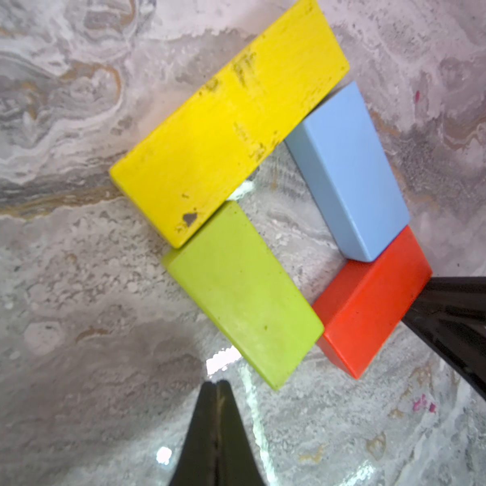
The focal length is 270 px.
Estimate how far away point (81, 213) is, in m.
0.085
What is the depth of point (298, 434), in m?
0.123
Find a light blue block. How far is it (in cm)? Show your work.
Position in the image: (333, 144)
Endpoints: (317, 107), (387, 245)
Size in the image = √((387 − 317)² + (245 − 107)²) = 155 px
Real size ≈ 6.0 cm
Depth = focal length × real size / size in the image = 270 × 6.0 / 155 = 10.5 cm
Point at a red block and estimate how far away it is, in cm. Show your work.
Position in the image: (363, 304)
Endpoints: (339, 272), (402, 317)
Size in the image = √((402 − 339)² + (317 − 272)²) = 77 px
Real size ≈ 3.2 cm
Depth = focal length × real size / size in the image = 270 × 3.2 / 77 = 11.2 cm
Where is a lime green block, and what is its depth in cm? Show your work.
Position in the image: (225, 267)
Endpoints: (217, 326), (283, 268)
Size in the image = √((283 − 217)² + (326 − 268)²) = 88 px
Real size ≈ 2.9 cm
Depth = focal length × real size / size in the image = 270 × 2.9 / 88 = 8.9 cm
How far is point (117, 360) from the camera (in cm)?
9.3
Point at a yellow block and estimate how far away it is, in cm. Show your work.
Position in the image: (188, 166)
Endpoints: (206, 82), (269, 152)
Size in the image = √((269 − 206)² + (152 − 82)²) = 94 px
Real size ≈ 2.9 cm
Depth = focal length × real size / size in the image = 270 × 2.9 / 94 = 8.3 cm
